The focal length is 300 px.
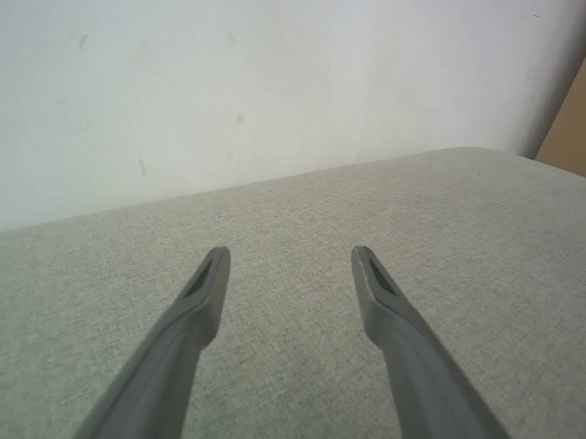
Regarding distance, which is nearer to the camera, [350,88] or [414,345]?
[414,345]

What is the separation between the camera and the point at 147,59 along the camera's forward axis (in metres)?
0.320

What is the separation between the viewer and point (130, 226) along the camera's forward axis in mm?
222

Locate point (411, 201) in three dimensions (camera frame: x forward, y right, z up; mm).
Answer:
(273, 108, 17)

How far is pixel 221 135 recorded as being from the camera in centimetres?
39.9

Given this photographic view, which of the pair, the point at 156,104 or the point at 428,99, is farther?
the point at 428,99

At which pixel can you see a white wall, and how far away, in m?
[188,91], 0.355 m

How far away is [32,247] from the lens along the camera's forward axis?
199 mm

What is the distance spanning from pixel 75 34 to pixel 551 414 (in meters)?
0.431

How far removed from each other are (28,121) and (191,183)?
0.175 m

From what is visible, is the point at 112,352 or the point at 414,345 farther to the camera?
the point at 112,352

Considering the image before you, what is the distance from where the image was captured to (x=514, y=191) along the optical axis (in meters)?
0.313

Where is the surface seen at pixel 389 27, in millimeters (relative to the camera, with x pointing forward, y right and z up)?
(450, 144, 289)

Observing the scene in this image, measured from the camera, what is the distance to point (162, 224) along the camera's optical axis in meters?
0.226

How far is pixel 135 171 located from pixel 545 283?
40.7 centimetres

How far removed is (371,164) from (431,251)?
19.2cm

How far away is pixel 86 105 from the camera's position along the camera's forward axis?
0.311 metres

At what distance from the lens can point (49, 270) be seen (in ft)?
0.573
